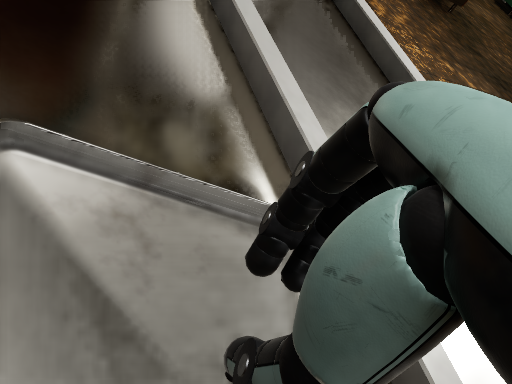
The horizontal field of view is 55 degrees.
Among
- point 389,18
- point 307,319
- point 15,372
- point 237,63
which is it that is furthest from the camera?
point 389,18

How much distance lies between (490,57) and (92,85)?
15.755 ft

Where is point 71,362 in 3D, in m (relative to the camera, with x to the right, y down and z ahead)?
(-0.086, 0.080, 0.228)

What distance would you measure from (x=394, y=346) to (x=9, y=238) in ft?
0.724

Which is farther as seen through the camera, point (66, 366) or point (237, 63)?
point (237, 63)

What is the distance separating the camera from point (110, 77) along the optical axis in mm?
381

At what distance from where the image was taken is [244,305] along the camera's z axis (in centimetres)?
30.0

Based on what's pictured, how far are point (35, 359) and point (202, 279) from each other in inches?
4.08

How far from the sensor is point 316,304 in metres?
0.100

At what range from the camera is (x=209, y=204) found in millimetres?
337

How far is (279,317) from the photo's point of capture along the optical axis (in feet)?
1.012

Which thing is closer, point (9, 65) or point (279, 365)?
point (279, 365)

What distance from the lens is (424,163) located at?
0.094m

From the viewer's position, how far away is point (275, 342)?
0.132 meters

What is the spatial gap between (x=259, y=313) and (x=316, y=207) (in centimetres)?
14.5

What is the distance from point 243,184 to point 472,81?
372.4cm

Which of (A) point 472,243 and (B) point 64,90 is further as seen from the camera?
(B) point 64,90

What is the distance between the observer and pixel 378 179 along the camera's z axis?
0.168 m

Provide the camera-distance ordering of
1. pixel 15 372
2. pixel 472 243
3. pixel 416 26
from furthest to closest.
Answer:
pixel 416 26 > pixel 15 372 > pixel 472 243

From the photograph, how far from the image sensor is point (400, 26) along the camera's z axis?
3.594 meters

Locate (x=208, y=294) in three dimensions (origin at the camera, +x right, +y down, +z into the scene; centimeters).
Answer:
(-2.8, 6.1, 29.2)

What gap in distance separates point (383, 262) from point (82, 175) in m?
0.251

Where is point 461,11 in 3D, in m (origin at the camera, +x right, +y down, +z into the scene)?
(2.159, -1.896, 5.136)
